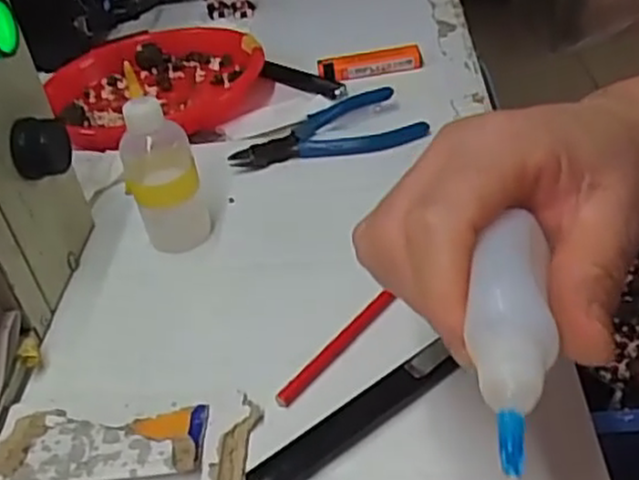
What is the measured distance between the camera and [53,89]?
60.7 centimetres

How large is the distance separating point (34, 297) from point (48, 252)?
1.19 inches

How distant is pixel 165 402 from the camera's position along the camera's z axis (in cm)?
32.6

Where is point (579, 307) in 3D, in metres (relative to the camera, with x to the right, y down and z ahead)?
(0.070, 0.018, 0.199)

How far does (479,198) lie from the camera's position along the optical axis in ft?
0.70

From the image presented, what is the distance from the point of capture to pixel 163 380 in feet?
1.11

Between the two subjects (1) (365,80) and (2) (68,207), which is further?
(1) (365,80)

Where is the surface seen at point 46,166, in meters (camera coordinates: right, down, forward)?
(-0.138, -0.037, 0.362)

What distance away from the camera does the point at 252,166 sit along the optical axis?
46.7cm

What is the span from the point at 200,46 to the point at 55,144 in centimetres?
28.1

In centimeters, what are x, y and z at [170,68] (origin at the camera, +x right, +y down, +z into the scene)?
(-12.5, -14.3, 60.6)

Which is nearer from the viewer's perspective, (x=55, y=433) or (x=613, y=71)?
(x=55, y=433)

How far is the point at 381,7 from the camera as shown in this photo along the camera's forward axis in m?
0.68

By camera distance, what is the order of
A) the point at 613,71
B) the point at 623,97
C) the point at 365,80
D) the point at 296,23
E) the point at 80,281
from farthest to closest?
1. the point at 613,71
2. the point at 296,23
3. the point at 365,80
4. the point at 80,281
5. the point at 623,97

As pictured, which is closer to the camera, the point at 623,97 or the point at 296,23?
the point at 623,97

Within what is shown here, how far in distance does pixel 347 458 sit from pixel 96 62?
1.451 feet

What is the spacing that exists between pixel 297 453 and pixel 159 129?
18.4cm

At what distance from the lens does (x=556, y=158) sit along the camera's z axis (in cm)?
22.9

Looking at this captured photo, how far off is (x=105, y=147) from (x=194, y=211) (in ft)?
0.38

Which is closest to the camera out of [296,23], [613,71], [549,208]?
[549,208]

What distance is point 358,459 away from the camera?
0.29 meters

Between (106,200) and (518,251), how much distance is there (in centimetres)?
32.0

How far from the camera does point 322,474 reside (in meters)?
0.29
